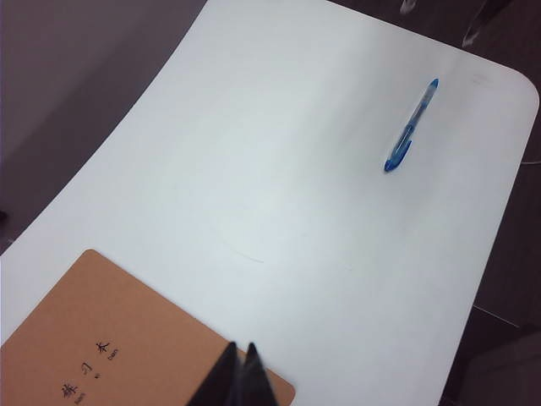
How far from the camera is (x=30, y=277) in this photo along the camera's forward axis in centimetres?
39.1

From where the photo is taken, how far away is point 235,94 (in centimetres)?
48.7

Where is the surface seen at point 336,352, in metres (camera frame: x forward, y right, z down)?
(0.358, 0.054, 0.138)

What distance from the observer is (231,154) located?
17.73 inches

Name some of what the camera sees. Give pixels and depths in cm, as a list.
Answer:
- counter [279, 212]: 41.7 cm
- notebook [128, 334]: 36.4 cm

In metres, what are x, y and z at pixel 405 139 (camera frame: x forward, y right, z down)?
(0.446, 0.148, -0.075)

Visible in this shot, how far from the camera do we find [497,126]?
457 millimetres

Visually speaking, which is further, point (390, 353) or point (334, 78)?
point (334, 78)

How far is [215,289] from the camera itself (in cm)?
38.4

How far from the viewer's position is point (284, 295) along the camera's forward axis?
0.380 metres

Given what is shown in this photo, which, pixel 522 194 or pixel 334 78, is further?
pixel 522 194

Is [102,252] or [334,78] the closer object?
[102,252]

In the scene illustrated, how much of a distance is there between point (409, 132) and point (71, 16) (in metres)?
0.658

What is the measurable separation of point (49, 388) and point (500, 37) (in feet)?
5.327

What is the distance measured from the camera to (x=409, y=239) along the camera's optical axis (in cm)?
40.1

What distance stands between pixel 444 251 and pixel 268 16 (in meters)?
0.392

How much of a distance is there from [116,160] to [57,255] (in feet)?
0.399

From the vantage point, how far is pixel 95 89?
85.6 centimetres
